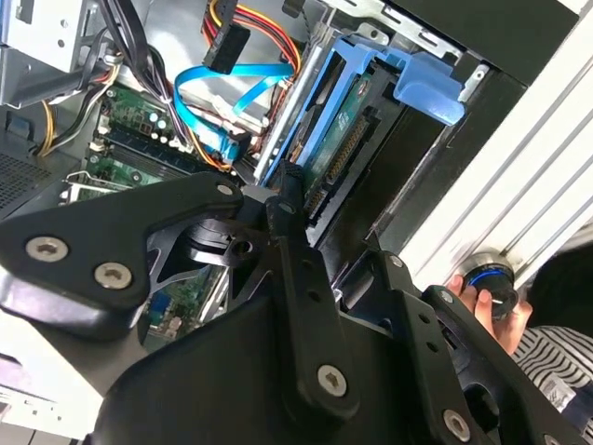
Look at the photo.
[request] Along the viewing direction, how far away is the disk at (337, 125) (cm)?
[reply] about 14.0 cm
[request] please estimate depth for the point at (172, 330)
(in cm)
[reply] about 45.0 cm
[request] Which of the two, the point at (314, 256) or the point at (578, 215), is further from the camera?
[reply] the point at (578, 215)
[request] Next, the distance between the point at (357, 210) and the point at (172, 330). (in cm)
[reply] about 39.1 cm
